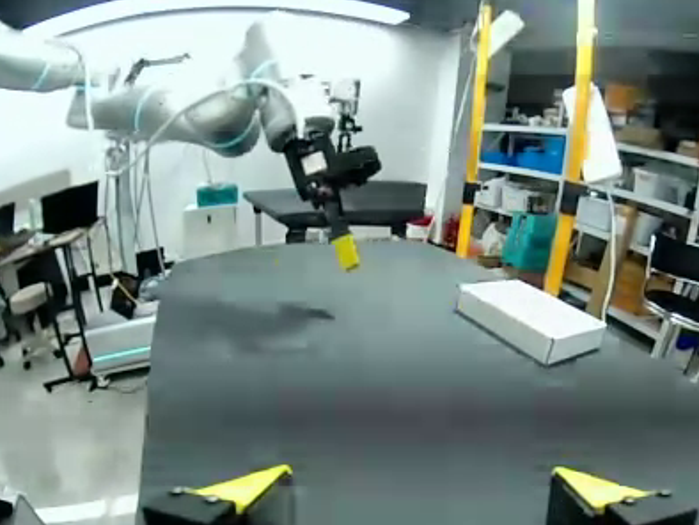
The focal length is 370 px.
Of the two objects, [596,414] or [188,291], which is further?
[188,291]

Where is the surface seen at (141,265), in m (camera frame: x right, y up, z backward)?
(-1.219, 0.039, -1.929)

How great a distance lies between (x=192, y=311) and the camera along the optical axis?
57.3 cm

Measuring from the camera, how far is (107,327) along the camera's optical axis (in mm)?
1501

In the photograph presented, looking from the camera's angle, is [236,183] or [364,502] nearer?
[364,502]

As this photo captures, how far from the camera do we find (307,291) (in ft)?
2.16

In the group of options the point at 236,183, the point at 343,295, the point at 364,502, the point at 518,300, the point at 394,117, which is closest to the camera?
the point at 364,502

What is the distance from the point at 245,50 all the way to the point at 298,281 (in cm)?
43.0

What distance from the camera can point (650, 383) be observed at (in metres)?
0.37

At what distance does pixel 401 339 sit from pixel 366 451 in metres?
0.22

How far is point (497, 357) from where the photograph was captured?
0.45 meters

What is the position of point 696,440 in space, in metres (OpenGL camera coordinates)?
(0.393, -0.188, -0.247)

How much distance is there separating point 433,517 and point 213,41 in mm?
3455

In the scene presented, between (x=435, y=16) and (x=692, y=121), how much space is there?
2.57 m

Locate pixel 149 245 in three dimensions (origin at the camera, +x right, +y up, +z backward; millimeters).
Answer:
(-1739, 216, -2907)

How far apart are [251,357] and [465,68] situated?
3785mm

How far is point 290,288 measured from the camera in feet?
2.22

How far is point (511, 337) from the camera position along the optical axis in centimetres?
47.4

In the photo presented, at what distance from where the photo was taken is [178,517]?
60 mm

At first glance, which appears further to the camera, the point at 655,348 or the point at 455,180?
the point at 455,180

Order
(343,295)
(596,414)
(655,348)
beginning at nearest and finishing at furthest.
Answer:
1. (596,414)
2. (343,295)
3. (655,348)

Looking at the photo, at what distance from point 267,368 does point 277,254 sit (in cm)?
50.8

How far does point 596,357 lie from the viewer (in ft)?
1.46
